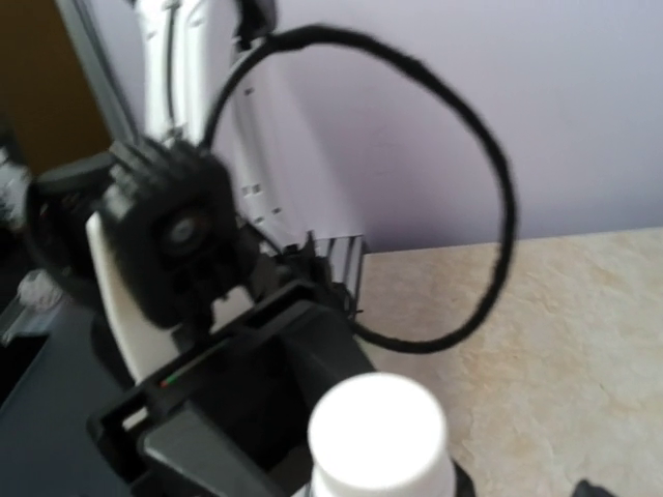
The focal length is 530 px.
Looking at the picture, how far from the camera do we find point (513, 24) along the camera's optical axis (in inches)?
22.47

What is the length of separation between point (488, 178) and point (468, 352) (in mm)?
260

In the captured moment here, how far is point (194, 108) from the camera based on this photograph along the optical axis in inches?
12.35

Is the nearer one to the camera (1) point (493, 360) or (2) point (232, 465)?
(2) point (232, 465)

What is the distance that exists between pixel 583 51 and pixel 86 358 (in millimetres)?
735

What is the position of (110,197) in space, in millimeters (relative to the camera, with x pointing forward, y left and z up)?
(124, 53, 13)

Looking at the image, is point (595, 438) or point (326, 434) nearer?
point (326, 434)

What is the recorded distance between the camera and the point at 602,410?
0.443 m

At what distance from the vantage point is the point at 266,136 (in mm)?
446

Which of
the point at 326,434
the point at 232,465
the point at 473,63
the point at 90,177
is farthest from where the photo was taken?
the point at 473,63

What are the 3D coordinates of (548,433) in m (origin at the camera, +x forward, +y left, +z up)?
(0.440, -0.199, -0.166)

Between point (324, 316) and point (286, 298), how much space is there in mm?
28

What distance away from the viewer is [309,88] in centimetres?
65.8

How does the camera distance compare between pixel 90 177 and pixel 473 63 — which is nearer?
pixel 90 177

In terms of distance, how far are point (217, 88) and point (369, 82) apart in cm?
35.0

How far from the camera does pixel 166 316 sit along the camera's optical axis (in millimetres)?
147

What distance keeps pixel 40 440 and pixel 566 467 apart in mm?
551

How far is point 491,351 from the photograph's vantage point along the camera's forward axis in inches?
21.14

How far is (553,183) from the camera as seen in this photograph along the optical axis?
0.678 meters

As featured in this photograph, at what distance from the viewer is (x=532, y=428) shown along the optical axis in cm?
44.9

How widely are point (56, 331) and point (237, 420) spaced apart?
2.157ft

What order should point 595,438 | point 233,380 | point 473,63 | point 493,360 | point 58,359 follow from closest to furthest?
point 233,380
point 595,438
point 493,360
point 473,63
point 58,359

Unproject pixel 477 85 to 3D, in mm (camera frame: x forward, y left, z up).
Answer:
(622, -185, 201)
